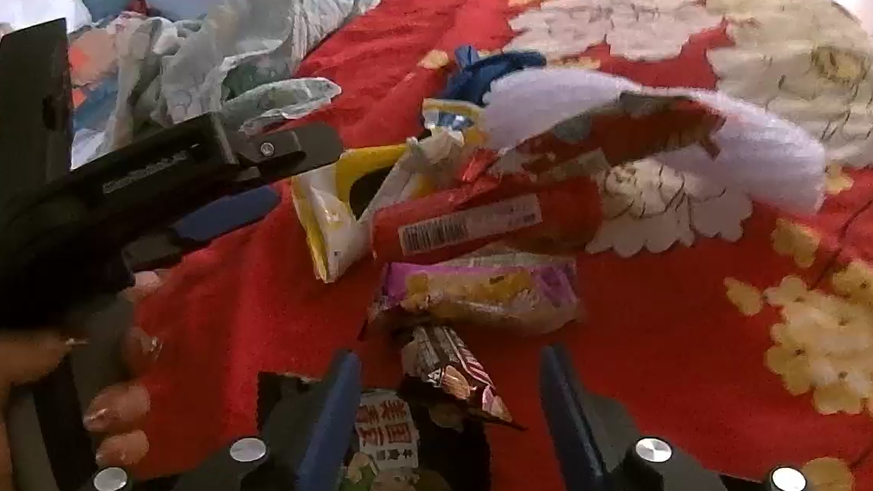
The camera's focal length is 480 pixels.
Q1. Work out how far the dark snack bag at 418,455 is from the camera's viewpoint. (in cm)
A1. 12.9 centimeters

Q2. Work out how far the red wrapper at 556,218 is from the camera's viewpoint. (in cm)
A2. 18.0 centimeters

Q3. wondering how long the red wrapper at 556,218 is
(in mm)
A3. 93 millimeters

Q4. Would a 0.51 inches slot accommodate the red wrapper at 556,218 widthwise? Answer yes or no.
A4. no

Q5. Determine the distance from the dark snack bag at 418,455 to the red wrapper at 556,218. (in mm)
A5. 102 millimeters

